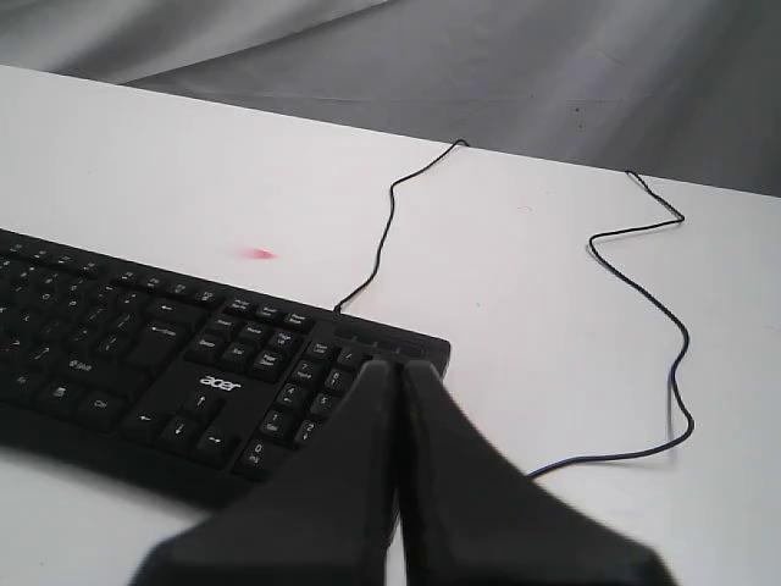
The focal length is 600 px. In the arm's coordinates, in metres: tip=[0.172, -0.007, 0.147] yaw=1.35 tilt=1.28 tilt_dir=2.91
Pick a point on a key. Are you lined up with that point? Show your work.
Key: at (99, 414)
Where the gripper would land, going straight down: below the picture
Error right in the picture ≈ -0.134 m
Error up in the picture ≈ 0.119 m
Picture right, in the arm's axes = (cos(yaw), sin(yaw)) = (cos(1.35), sin(1.35)) = (0.219, 0.976)
Picture up, in the arm's axes = (-sin(yaw), cos(yaw)) = (-0.976, 0.219)
Move = error right × picture right + error up × picture up = -0.134 × (0.219, 0.976) + 0.119 × (-0.976, 0.219) = (-0.145, -0.105) m
Target = tip + move = (0.172, -0.007) + (-0.145, -0.105) = (0.027, -0.112) m
Length of the move = √((-0.145)² + (-0.105)²) = 0.179 m
Lined up (within 0.02 m)? 0.179 ≥ 0.02, so no
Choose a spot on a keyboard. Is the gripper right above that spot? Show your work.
Keyboard: at (177, 385)
Where the gripper would land, going straight down: below the picture
Error right in the picture ≈ -0.102 m
Error up in the picture ≈ 0.140 m
Picture right, in the arm's axes = (cos(yaw), sin(yaw)) = (cos(1.35), sin(1.35)) = (0.219, 0.976)
Picture up, in the arm's axes = (-sin(yaw), cos(yaw)) = (-0.976, 0.219)
Move = error right × picture right + error up × picture up = -0.102 × (0.219, 0.976) + 0.140 × (-0.976, 0.219) = (-0.159, -0.069) m
Target = tip + move = (0.172, -0.007) + (-0.159, -0.069) = (0.013, -0.076) m
Length of the move = √((-0.159)² + (-0.069)²) = 0.173 m
Lined up (within 0.02 m)? 0.173 ≥ 0.02, so no
